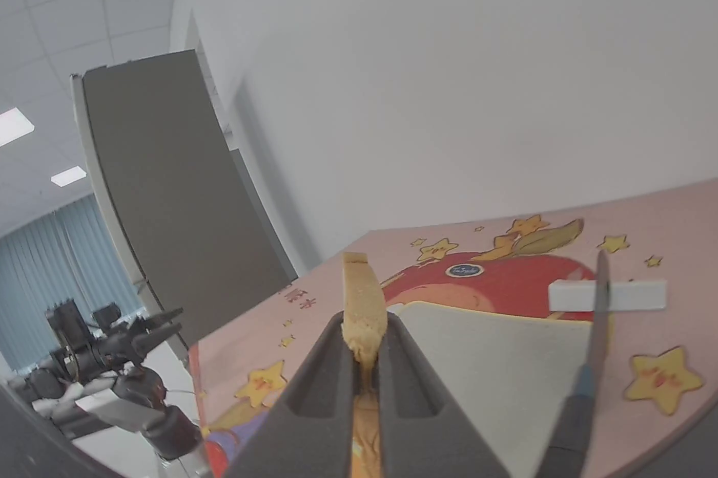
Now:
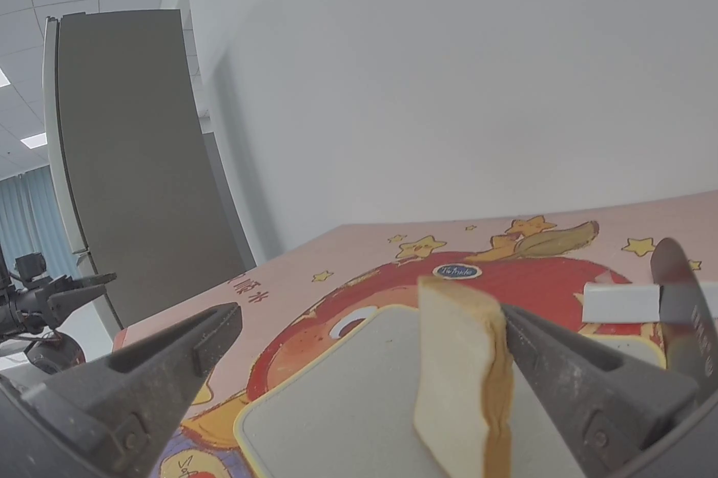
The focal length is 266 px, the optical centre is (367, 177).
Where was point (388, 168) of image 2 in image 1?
[405, 180]
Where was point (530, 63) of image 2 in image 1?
[517, 83]
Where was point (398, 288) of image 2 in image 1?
[419, 287]
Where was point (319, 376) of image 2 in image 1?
hidden
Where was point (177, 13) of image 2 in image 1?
[192, 52]
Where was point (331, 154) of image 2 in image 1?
[353, 170]
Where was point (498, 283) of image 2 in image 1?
[494, 280]
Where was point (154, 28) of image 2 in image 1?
[174, 70]
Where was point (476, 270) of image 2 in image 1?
[480, 269]
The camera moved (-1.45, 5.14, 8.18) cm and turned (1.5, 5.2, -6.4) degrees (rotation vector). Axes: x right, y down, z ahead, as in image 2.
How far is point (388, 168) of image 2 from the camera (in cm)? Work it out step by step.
Same point in image 1: (405, 180)
Lens distortion: small
Without the rotation = (405, 180) rotated by (-1.5, -5.2, 6.4) degrees = (380, 190)
Shift in y = 190 - 168 = 22 px
Pixels from centre = 190 - 177 = 13 px
Depth = (focal length * move down - pixels from centre * move ahead) / shift = (266 * 5.14 - 13 * 8.18) / 22 = (1367.24 - 106.34) / 22 = 1260.9 / 22 = 57.3 cm
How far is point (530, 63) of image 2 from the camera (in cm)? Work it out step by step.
Same point in image 1: (517, 83)
Lens distortion: too large to triangulate
Depth ≈ 34.2 cm
